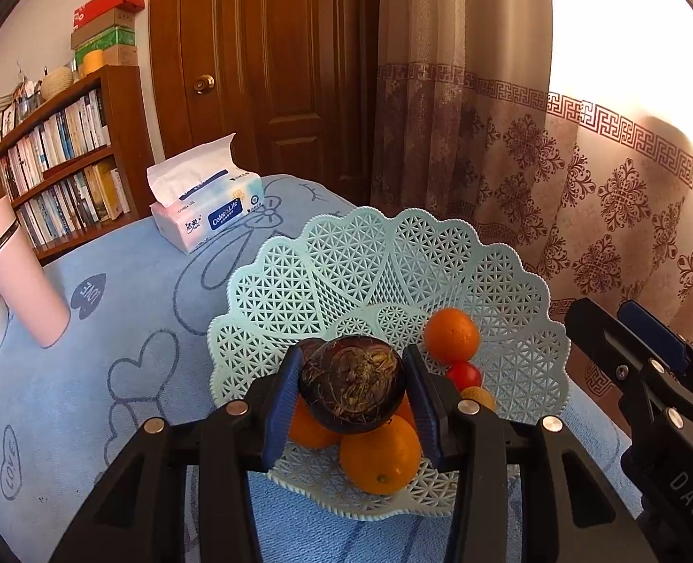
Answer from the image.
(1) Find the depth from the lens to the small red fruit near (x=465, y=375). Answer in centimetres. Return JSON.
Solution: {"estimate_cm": 15.7}
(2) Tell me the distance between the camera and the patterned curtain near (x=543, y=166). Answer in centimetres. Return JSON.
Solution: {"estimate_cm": 46.0}
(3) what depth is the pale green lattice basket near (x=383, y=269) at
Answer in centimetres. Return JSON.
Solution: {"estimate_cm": 24.0}
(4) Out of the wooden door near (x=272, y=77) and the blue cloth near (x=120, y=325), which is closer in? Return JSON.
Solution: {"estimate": "blue cloth"}
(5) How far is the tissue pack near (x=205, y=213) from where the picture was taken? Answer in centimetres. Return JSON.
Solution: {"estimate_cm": 29.1}
